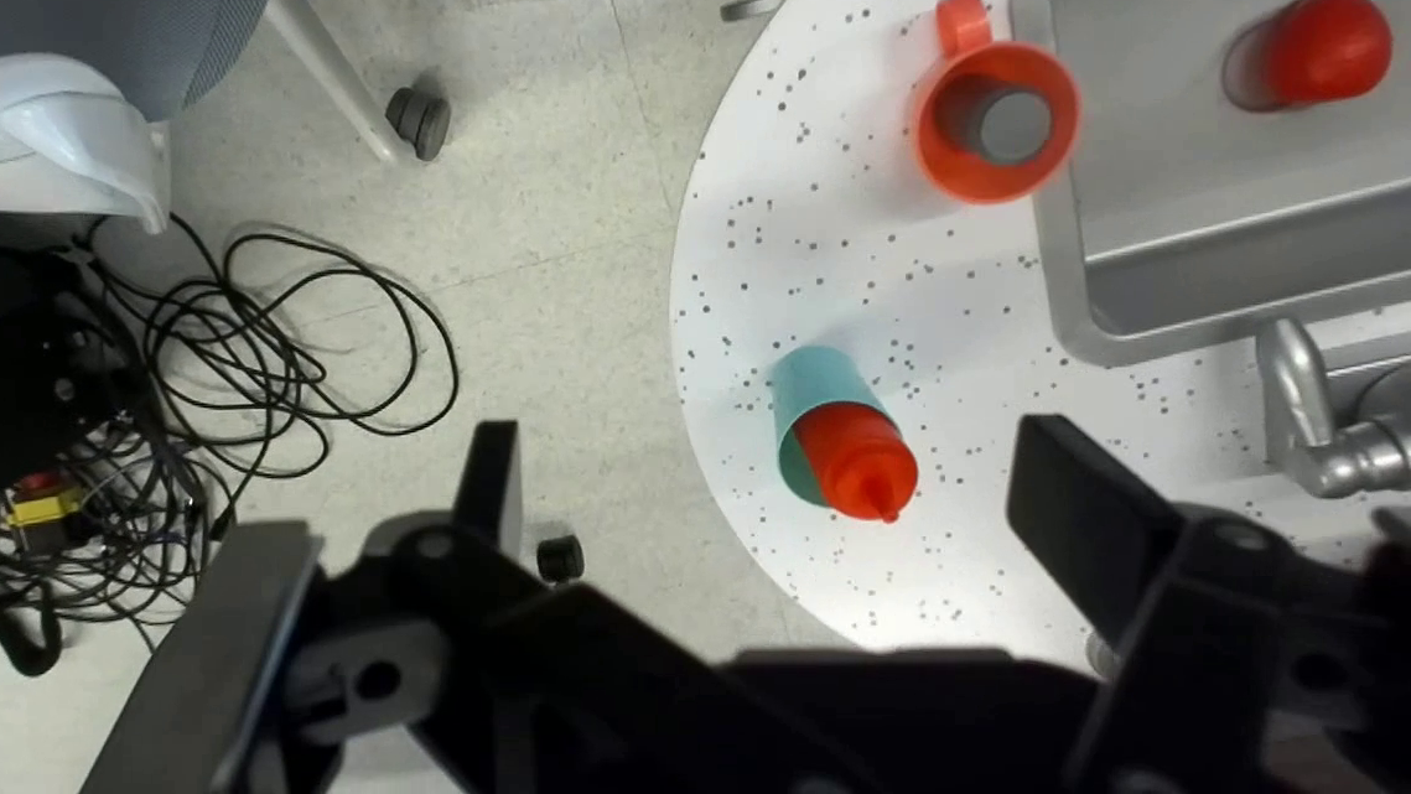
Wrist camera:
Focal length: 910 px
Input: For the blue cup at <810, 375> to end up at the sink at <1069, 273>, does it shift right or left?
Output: Right.
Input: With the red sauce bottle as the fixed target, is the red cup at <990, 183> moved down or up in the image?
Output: Down.
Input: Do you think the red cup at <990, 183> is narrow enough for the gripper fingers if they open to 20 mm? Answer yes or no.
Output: No.
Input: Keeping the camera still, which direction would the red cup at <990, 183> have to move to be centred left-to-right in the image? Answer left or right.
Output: Left.
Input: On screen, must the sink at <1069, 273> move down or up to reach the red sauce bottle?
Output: Down.
